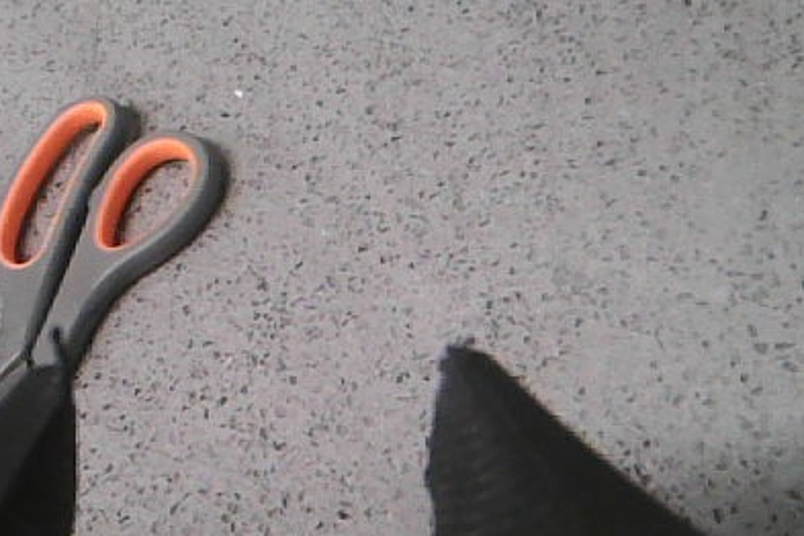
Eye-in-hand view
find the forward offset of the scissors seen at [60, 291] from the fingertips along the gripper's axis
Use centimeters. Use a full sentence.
The approach depth from the fingertips to the scissors seen at [60, 291] is about 17.8 centimeters.
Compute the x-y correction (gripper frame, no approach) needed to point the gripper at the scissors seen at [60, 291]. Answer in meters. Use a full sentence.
The alignment correction needed for the scissors seen at [60, 291] in gripper coordinates is 0.060 meters left and 0.077 meters down.
